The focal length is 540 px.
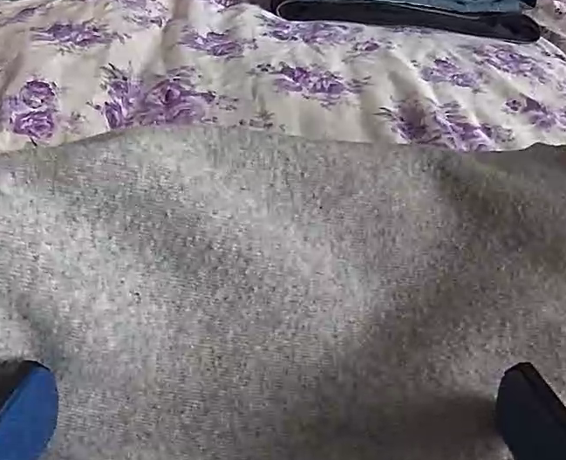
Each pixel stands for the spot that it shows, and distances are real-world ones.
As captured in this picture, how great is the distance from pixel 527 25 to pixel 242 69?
0.963 ft

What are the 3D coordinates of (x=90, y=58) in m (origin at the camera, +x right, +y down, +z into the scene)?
(-0.107, -0.095, 0.275)

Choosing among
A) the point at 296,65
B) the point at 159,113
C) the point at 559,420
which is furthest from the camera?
the point at 296,65

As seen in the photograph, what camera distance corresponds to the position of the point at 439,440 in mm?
108

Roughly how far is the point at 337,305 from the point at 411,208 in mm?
40

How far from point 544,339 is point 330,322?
0.054m

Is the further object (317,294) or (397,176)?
(397,176)

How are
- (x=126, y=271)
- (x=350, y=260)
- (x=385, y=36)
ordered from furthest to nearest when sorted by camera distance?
1. (x=385, y=36)
2. (x=350, y=260)
3. (x=126, y=271)

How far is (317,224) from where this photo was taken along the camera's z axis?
14.0 cm

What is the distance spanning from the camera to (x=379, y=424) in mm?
111

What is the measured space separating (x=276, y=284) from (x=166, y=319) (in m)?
0.028

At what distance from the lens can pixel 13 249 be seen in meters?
0.102

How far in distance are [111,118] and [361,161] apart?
0.145 m

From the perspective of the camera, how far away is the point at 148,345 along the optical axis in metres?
0.111

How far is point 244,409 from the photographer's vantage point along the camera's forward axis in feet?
0.359

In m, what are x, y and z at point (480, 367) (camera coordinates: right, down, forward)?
(0.047, 0.033, 0.119)

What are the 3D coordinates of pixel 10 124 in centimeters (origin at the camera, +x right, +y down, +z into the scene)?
(-11.8, -4.5, 20.7)

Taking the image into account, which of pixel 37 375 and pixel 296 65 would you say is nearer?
pixel 37 375

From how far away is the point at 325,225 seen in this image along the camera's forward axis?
14.1 centimetres

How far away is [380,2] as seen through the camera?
1.334 feet

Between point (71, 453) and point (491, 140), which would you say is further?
point (491, 140)

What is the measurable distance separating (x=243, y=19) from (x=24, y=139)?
21.7 centimetres

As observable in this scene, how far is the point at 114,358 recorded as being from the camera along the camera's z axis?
4.26 inches
